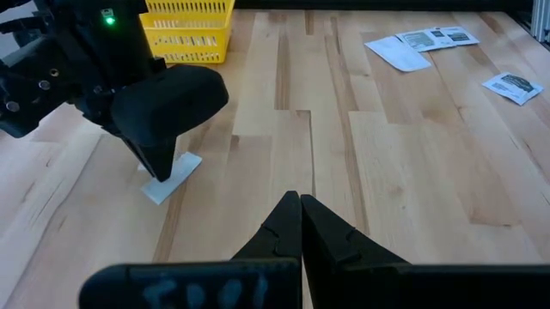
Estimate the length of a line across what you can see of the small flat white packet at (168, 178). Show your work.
Physical size ~ 6.0 cm
Edges: (149, 197), (194, 154)
Size in pixels = sqrt((194 - 149)**2 + (197 - 154)**2) = 62 px
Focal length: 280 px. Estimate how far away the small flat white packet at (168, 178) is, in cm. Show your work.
Depth = focal length * physical size / size in pixels = 280 * 6.0 / 62 = 27.1 cm
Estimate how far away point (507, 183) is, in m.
0.262
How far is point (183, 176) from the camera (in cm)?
26.9
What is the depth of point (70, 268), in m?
0.214
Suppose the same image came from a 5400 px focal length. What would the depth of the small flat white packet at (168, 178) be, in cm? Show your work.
Depth = focal length * physical size / size in pixels = 5400 * 6.0 / 62 = 522.6 cm
